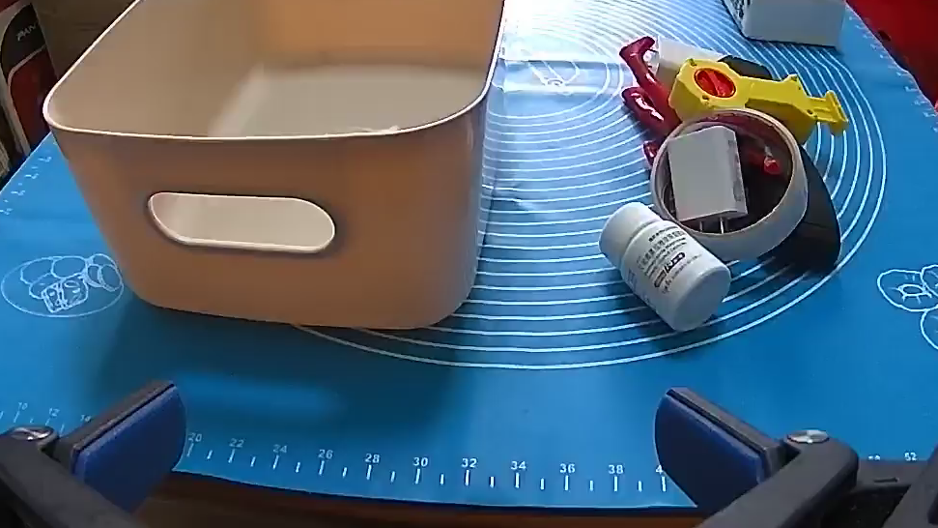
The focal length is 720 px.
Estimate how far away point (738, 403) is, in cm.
29.1
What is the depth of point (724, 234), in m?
0.340
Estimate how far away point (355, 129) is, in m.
0.476
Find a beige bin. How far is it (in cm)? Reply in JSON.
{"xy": [270, 139], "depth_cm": 25.3}
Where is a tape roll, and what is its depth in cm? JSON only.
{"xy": [738, 244], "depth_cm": 34.0}
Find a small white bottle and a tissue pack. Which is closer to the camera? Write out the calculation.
Small white bottle: at (657, 256), depth ≈ 32.0 cm
Tissue pack: at (770, 8), depth ≈ 53.6 cm
Depths: 32.0 < 53.6
Closer to the camera: small white bottle
